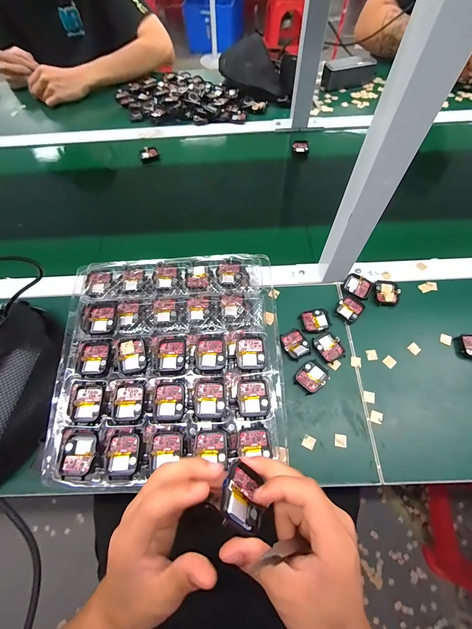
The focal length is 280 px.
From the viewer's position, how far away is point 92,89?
0.781 meters

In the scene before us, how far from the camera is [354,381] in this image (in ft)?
1.347

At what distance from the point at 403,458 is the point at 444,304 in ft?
0.838

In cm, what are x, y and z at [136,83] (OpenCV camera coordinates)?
(-28.2, -65.3, 79.1)

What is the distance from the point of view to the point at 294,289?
0.480 metres

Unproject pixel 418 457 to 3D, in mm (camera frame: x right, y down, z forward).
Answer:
(247, 194, 379)

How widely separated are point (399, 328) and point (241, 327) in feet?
0.860

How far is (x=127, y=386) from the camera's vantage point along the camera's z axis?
344 millimetres

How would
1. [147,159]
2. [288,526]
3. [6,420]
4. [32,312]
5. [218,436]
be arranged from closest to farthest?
[288,526] < [218,436] < [6,420] < [32,312] < [147,159]

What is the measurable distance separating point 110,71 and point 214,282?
81.0 centimetres

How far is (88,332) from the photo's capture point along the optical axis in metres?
0.374

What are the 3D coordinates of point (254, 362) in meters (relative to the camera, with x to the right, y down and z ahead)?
(0.023, 0.060, 0.353)

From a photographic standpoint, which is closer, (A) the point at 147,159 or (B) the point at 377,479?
(B) the point at 377,479

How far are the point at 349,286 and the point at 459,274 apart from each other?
0.192 meters

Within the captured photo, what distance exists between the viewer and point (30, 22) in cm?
87.8

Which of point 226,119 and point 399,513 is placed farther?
point 399,513

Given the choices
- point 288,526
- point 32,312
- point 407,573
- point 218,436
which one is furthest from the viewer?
point 407,573

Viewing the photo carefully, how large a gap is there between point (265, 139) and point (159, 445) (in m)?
0.739

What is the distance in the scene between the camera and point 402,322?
1.474 ft

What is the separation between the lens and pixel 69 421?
0.332m

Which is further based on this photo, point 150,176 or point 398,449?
point 150,176

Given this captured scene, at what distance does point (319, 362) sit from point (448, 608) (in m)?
1.056

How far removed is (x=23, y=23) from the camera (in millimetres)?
883
